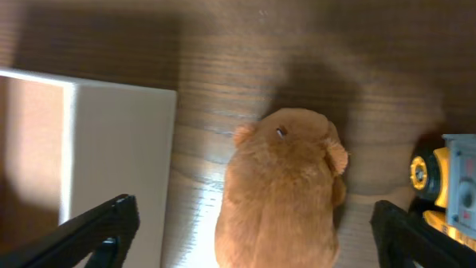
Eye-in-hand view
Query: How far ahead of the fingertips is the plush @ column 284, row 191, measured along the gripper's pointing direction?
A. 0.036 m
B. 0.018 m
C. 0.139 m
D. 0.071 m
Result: A. 0.036 m
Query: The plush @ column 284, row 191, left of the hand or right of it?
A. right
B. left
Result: A. right
